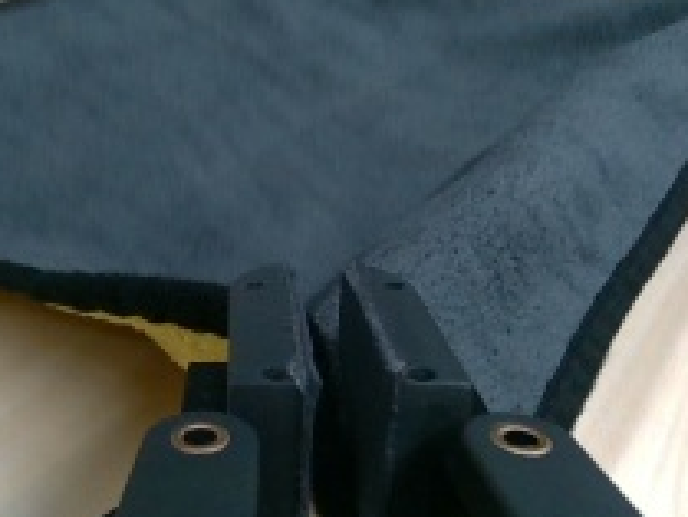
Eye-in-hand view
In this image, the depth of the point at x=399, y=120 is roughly 31 cm.
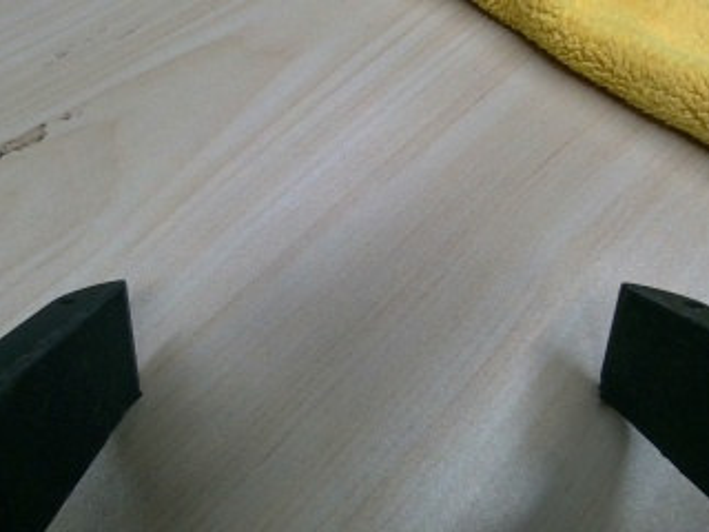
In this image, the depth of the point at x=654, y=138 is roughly 13 cm.
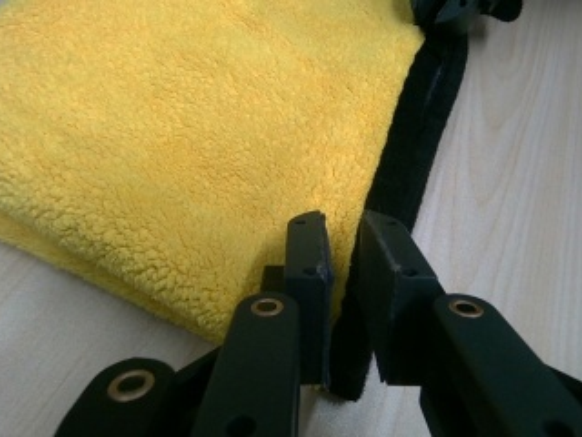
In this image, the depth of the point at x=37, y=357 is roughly 10 cm.
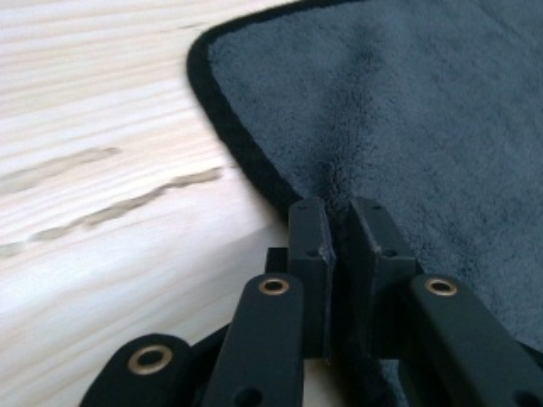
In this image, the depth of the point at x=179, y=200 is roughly 13 cm.
